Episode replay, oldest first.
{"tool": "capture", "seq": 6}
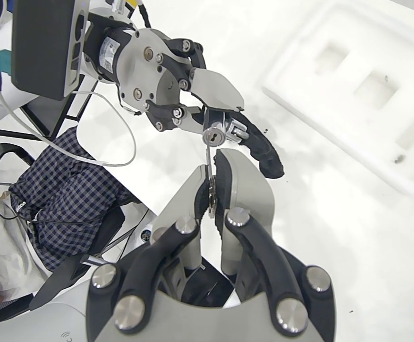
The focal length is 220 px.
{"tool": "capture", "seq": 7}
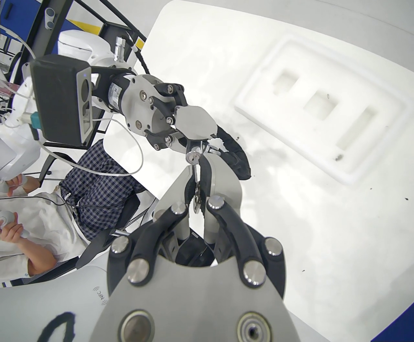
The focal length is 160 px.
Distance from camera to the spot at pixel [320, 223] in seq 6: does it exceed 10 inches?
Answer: yep
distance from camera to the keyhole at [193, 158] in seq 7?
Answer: 6.9 inches
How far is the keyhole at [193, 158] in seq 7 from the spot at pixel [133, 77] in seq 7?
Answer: 4.7 inches
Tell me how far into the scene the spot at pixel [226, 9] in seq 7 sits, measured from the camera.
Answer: 16.7 inches
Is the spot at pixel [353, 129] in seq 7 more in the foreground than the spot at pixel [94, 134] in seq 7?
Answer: yep
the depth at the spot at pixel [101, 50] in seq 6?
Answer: 8.2 inches
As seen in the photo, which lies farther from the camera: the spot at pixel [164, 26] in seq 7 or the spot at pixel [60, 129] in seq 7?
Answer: the spot at pixel [164, 26] in seq 7
